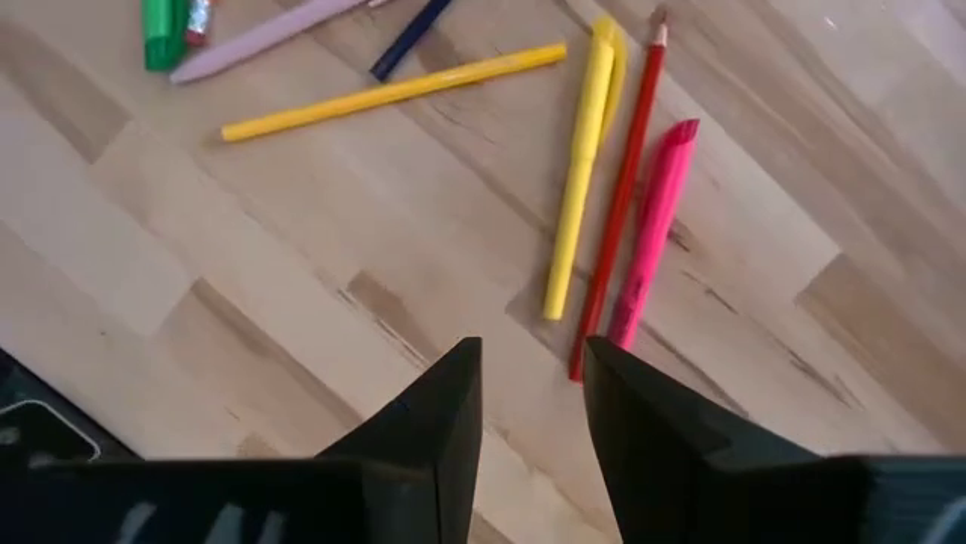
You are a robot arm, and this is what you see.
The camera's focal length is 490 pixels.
Q1. If I'm the end effector, what's the offset to the pink pen located at (x=661, y=194) from my fingertips?
A1. right: 66 millimeters, up: 11 millimeters, forward: 124 millimeters

Q2. What distance along the pointing axis separates the jaws from the yellow stick located at (x=529, y=59)?
A2. 143 millimeters

Q3. Say the move that gets the fingers lined up with the thin red pencil located at (x=655, y=52).
A3. right: 63 millimeters, up: 72 millimeters

Q4. to reach the dark pencil located at (x=420, y=23) the gripper should move how much each direction in its frame
A4. left: 43 millimeters, up: 83 millimeters, forward: 147 millimeters

Q5. Would the thin red pencil located at (x=655, y=52) remain out ahead of the end effector after it moves 87 millimeters forward? Reply YES or NO.
A5. YES

